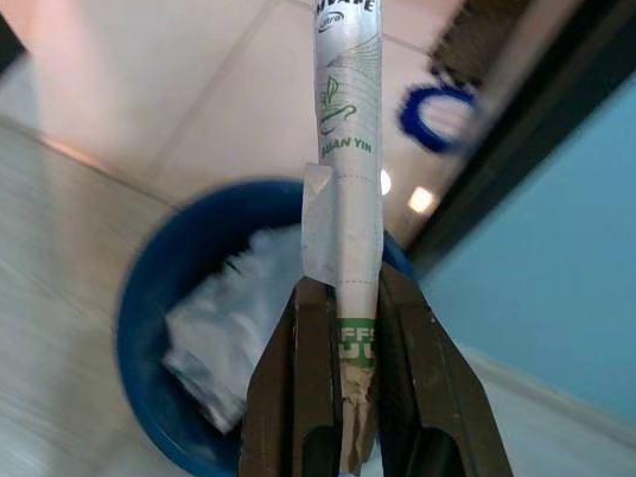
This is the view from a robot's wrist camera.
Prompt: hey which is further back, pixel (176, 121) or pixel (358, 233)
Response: pixel (176, 121)

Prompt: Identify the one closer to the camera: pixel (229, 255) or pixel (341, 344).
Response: pixel (341, 344)

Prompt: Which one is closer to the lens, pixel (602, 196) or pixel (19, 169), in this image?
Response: pixel (602, 196)

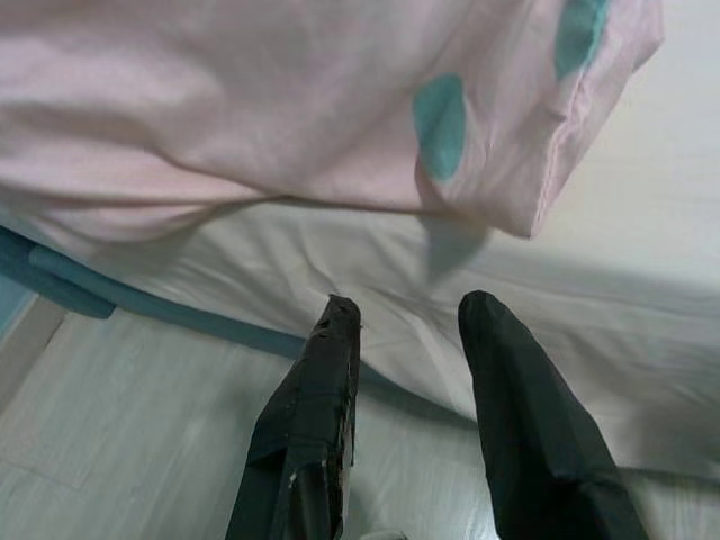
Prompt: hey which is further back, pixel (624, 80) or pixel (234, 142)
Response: pixel (234, 142)

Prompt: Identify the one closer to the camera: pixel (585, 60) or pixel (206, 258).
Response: pixel (585, 60)

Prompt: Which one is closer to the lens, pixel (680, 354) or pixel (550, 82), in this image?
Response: pixel (550, 82)

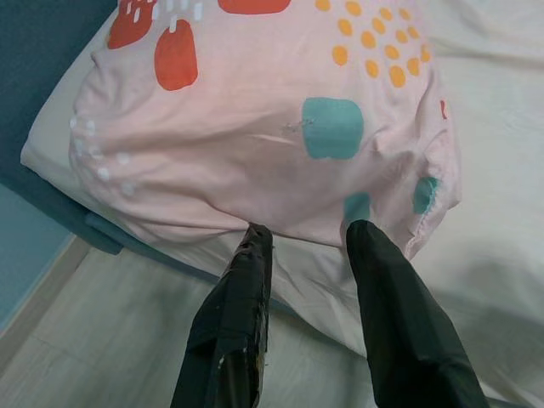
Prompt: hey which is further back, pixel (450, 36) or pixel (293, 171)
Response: pixel (450, 36)

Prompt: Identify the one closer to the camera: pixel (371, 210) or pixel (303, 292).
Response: pixel (371, 210)

